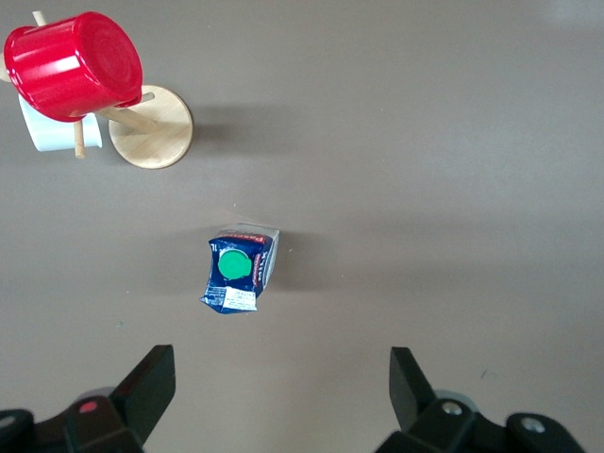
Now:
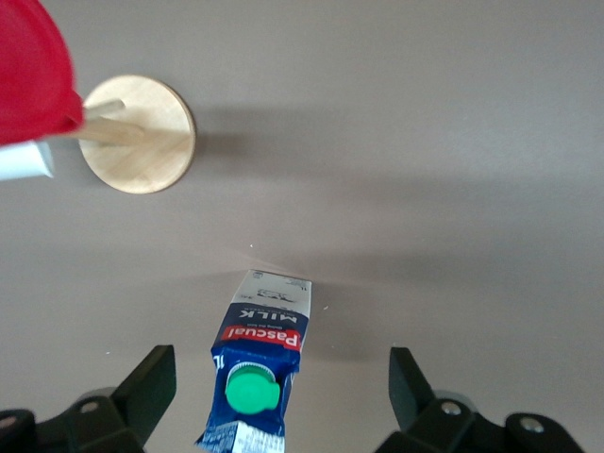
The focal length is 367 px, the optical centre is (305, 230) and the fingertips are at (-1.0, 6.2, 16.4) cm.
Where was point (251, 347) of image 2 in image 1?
[233, 241]
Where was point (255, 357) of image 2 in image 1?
[236, 246]
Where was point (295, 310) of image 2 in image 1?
[265, 235]
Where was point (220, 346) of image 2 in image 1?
[214, 240]
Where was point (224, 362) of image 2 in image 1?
[217, 248]
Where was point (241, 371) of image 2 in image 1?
[227, 252]
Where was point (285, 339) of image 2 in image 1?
[255, 238]
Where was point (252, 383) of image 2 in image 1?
[234, 259]
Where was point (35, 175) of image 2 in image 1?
[91, 145]
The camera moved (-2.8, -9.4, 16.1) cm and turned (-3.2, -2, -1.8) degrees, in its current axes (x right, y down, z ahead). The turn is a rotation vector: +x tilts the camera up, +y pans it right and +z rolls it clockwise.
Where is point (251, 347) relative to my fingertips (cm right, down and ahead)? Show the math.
Match in image 1: (233, 241)
Lens distortion: small
With the camera's turn undone = (233, 241) rotated by (3.2, 2, 1.8) degrees = (246, 218)
Parallax in y = 218 − 347 = -129 px
Pixels from centre = 218 − 230 = -12 px
Depth = (focal length × move down − pixels from centre × move ahead) ÷ parallax = (367 × (-9.4) − (-12) × 16.1) ÷ (-129) = (-3449.8 − (-193.2)) ÷ (-129) = -3256.6 ÷ (-129) = 25.2 cm
Right of the camera = (x − centre x) × depth ÷ focal length = (251 − 305) × 25.2 ÷ 367 = -3.7 cm
Down from the camera = (y − centre y) × depth ÷ focal length = (347 − 230) × 25.2 ÷ 367 = 8.0 cm
From the fingertips = (right, down, depth) − fingertips = (-3.7, 8.0, 25.2) − (-1.0, 6.2, 16.4) = (-2.7, 1.8, 8.8) cm
Between the fingers? no
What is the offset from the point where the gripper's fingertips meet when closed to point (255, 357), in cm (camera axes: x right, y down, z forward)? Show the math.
Match in image 1: (236, 246)
Lens distortion: small
With the camera's turn undone = (236, 246) rotated by (3.2, 2, 1.8) degrees = (249, 223)
Parallax in y = 223 − 357 = -134 px
Pixels from centre = 223 − 230 = -7 px
Depth = (focal length × move down − pixels from centre × move ahead) ÷ parallax = (367 × (-9.4) − (-7) × 16.1) ÷ (-134) = (-3449.8 − (-112.7)) ÷ (-134) = -3337.1 ÷ (-134) = 24.9 cm
Right of the camera = (x − centre x) × depth ÷ focal length = (255 − 305) × 24.9 ÷ 367 = -3.4 cm
Down from the camera = (y − centre y) × depth ÷ focal length = (357 − 230) × 24.9 ÷ 367 = 8.6 cm
From the fingertips = (right, down, depth) − fingertips = (-3.4, 8.6, 24.9) − (-1.0, 6.2, 16.4) = (-2.4, 2.4, 8.5) cm
Between the fingers? no
